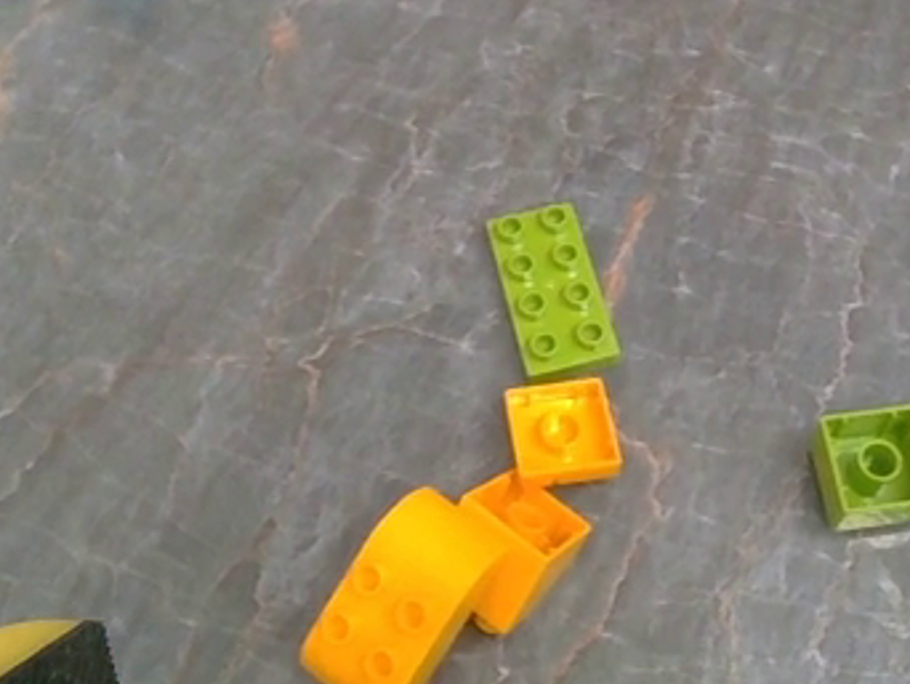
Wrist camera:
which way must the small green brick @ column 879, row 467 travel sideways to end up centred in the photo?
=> Left
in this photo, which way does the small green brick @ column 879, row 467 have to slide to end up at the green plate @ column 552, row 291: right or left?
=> Left
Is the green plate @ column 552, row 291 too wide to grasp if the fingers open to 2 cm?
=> Yes
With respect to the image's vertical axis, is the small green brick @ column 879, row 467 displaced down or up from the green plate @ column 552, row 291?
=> Down
